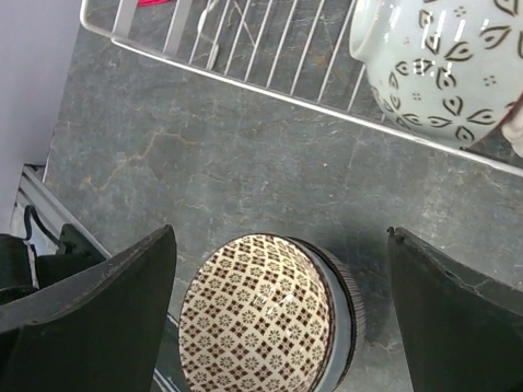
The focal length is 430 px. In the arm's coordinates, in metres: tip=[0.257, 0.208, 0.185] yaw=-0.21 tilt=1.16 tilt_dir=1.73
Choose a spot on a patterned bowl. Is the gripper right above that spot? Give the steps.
Patterned bowl: pixel (456, 15)
Going straight down, the gripper lands at: (446, 245)
Offset right in the image ≈ 0.051 m
Offset up in the image ≈ 0.085 m
Image right, in the arm's axes = (cos(yaw), sin(yaw)) = (cos(-0.21), sin(-0.21)) = (0.978, -0.208)
Image up, in the arm's axes = (-sin(yaw), cos(yaw)) = (0.208, 0.978)
Move = offset right × image right + offset up × image up = 0.051 × (0.978, -0.208) + 0.085 × (0.208, 0.978) = (0.068, 0.073) m
Target = tip + move = (0.257, 0.208) + (0.068, 0.073) = (0.325, 0.281) m
Length of the move = √(0.068² + 0.073²) = 0.100 m
Lined up (within 0.02 m)? 0.100 ≥ 0.02, so no
